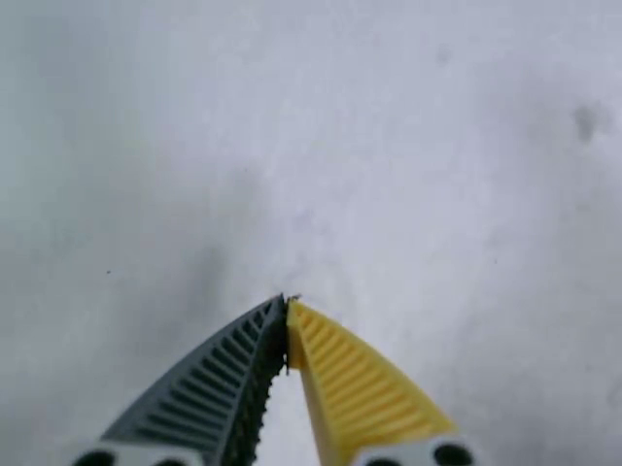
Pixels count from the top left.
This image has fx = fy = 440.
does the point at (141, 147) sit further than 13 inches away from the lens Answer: no
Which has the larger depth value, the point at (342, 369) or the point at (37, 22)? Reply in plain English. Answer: It would be the point at (37, 22).
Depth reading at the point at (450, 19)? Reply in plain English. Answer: Roughly 7.3 inches.
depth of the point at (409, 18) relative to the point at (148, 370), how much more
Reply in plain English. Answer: Close to 1.3 inches.
